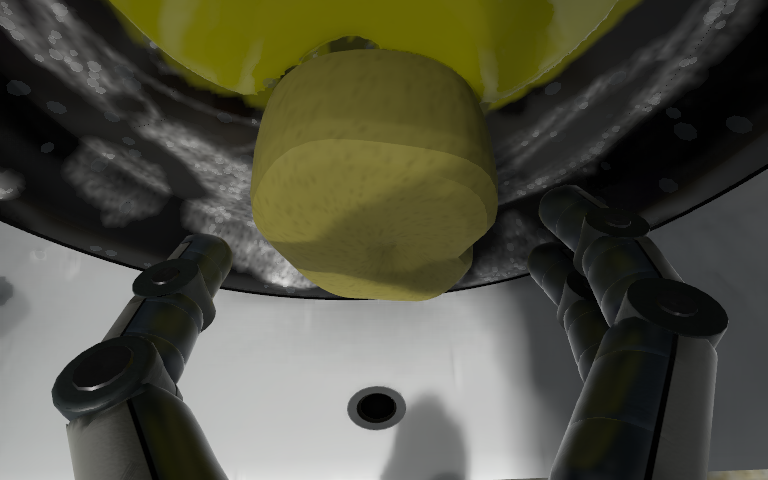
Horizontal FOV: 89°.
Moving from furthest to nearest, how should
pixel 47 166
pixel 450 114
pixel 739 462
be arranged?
pixel 739 462 → pixel 47 166 → pixel 450 114

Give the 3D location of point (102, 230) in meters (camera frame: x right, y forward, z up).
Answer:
(-0.096, 0.133, 0.003)

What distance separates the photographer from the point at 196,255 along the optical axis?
0.347 feet

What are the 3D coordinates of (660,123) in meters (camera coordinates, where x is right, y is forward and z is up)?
(0.082, 0.116, 0.035)

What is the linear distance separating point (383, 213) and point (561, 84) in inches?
2.39

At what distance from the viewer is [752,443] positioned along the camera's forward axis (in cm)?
16.6

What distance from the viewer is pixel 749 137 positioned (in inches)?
4.07

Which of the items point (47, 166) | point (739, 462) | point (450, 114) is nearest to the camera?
point (450, 114)

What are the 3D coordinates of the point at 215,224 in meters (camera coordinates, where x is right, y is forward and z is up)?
(-0.067, 0.155, 0.006)

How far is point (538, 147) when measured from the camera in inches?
5.08

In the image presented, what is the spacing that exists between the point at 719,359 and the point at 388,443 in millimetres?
155

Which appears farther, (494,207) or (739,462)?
(739,462)

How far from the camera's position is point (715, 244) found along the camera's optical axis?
0.185m

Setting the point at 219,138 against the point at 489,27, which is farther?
the point at 219,138

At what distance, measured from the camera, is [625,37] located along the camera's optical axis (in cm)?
9.5

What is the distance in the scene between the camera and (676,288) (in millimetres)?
70

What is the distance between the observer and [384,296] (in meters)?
0.147

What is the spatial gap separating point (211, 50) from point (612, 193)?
0.430ft

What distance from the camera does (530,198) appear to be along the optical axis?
0.153 meters

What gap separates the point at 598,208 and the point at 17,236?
235 mm

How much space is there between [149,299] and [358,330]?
0.368 feet

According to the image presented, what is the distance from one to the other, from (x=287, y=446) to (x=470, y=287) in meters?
0.109

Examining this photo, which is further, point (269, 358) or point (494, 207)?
point (269, 358)
